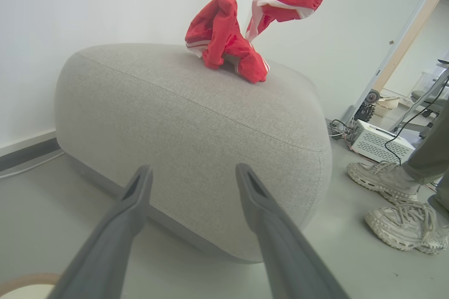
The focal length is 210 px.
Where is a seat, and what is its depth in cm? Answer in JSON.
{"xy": [189, 120], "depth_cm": 31.9}
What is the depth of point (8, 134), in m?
0.500
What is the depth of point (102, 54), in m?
0.396
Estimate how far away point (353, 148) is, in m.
1.271
